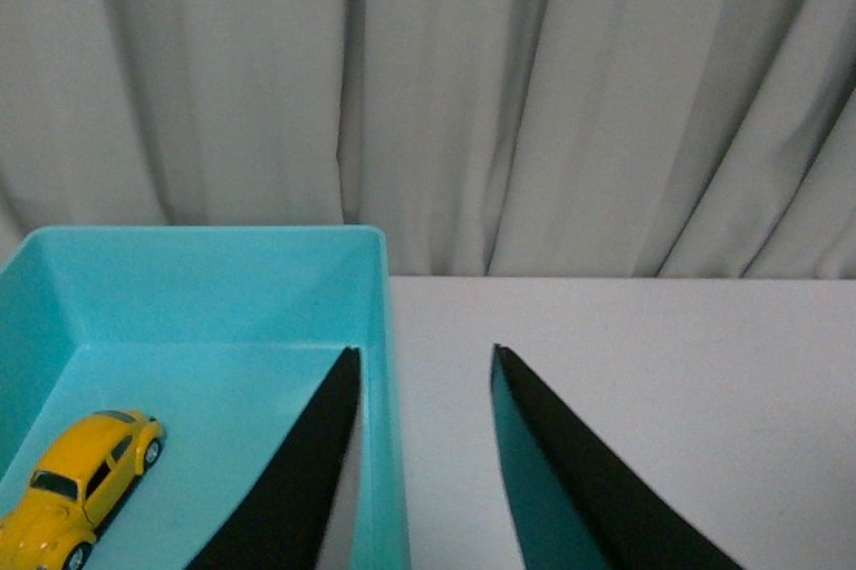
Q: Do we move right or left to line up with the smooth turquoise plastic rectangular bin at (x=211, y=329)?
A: left
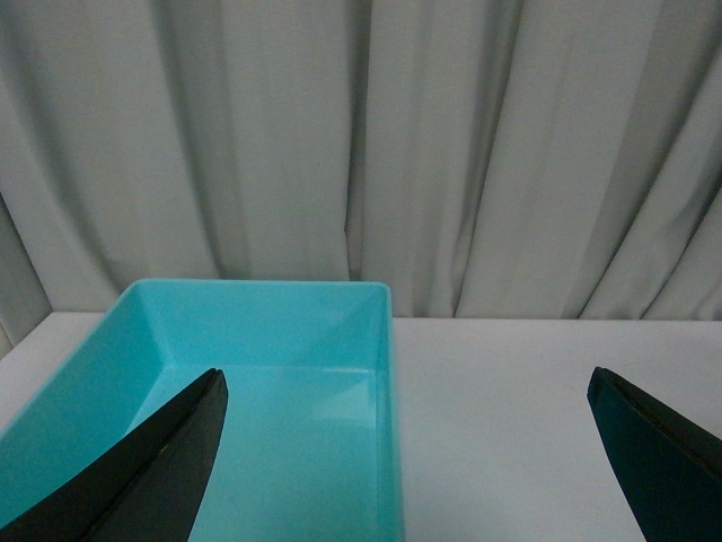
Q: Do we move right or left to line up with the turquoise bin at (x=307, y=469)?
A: left
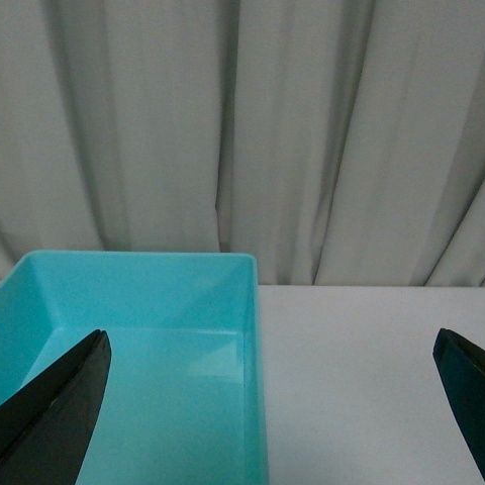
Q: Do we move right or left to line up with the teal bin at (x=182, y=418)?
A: left
